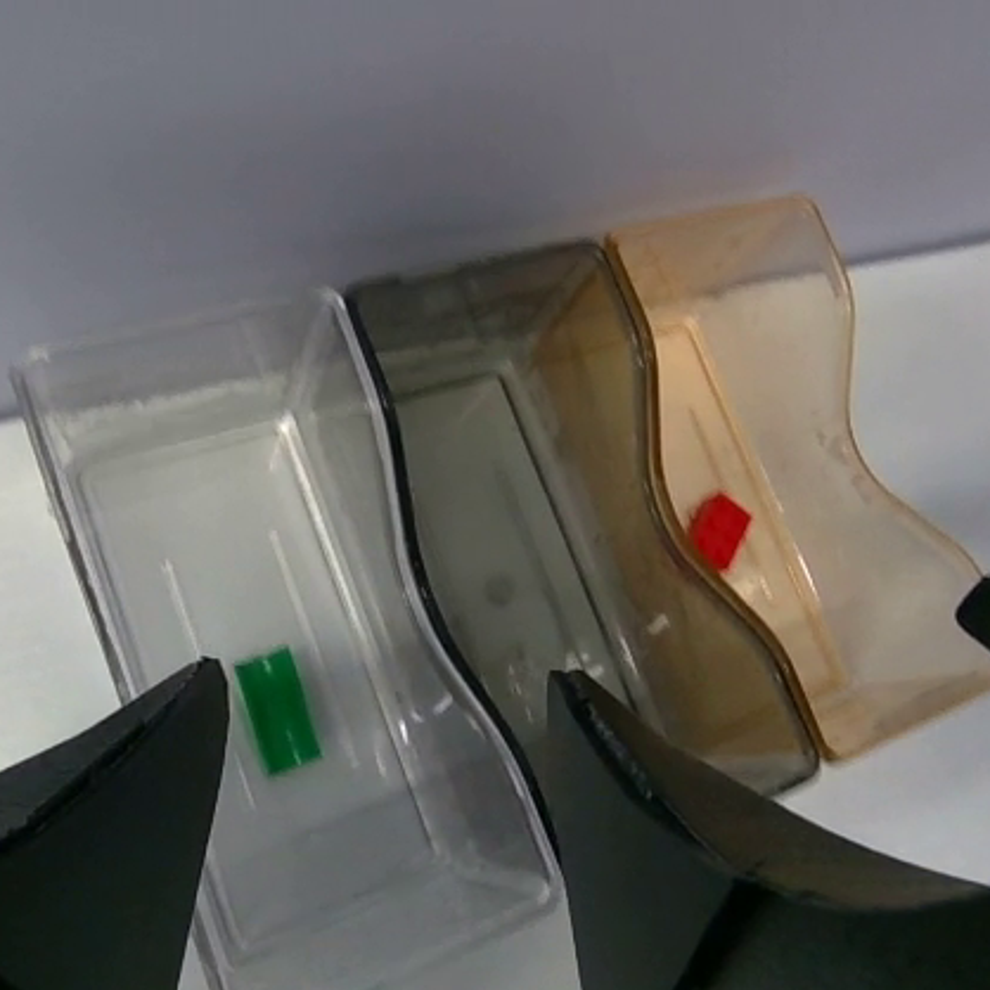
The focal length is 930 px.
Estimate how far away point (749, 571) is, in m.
0.325
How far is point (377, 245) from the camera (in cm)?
24.1
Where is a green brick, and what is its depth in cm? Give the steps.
Location: (273, 697)
Endpoints: (262, 656), (294, 767)
Span in the image = √((294 - 262)² + (767 - 656)²) = 116 px
Actual span ≈ 3.2 cm
Distance from the camera = focal length · actual span / span in the image = 930 · 3.2 / 116 = 25.7 cm
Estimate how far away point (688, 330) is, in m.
0.342
